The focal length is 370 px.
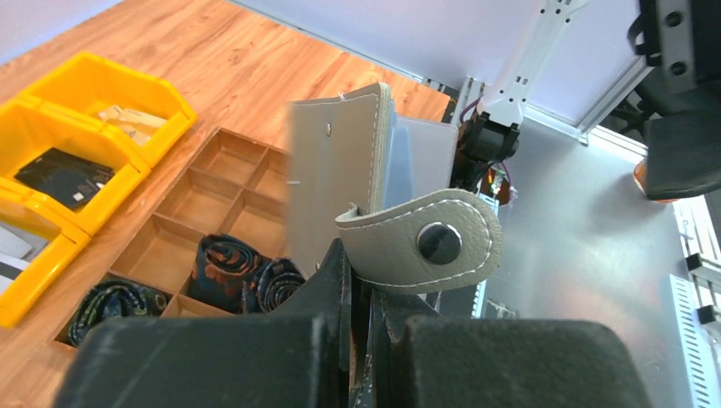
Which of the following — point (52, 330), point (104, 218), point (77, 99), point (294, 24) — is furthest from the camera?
point (294, 24)

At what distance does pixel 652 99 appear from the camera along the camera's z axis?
1.96m

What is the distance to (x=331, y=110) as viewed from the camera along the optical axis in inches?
5.65

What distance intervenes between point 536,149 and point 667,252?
0.31 m

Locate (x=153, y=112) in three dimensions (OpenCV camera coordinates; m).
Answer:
(-0.346, -0.154, 0.590)

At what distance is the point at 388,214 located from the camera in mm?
83

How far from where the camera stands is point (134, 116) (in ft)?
1.91

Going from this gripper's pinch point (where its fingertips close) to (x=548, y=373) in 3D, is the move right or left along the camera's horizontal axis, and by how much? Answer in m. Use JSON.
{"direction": "right", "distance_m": 0.016}

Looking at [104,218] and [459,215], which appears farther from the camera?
[104,218]

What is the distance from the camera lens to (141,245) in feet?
1.52

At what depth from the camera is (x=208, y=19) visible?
779 mm

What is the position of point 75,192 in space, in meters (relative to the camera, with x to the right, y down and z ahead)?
(-0.391, -0.021, 0.486)

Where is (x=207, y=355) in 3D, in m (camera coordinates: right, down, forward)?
(-0.014, 0.013, 0.032)

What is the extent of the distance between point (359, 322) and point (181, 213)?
49.0cm

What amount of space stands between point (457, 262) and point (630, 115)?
2.73 metres

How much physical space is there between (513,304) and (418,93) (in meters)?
0.48

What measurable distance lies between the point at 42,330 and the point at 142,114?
34.1cm

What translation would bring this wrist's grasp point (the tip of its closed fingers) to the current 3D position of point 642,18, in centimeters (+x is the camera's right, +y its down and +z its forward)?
(11.9, -10.0, 0.7)

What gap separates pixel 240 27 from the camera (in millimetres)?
787

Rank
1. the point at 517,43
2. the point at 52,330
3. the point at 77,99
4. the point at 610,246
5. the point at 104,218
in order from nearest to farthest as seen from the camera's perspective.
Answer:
1. the point at 52,330
2. the point at 104,218
3. the point at 517,43
4. the point at 77,99
5. the point at 610,246

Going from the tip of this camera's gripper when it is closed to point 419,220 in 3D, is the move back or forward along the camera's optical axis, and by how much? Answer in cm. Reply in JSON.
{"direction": "back", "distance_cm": 7.1}

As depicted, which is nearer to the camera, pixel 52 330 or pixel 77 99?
pixel 52 330

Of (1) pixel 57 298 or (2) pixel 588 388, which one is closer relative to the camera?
(2) pixel 588 388

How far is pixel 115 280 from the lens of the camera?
39.1 centimetres

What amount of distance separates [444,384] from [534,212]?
2.332ft

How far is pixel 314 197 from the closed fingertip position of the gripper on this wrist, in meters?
0.03

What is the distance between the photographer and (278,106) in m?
0.68
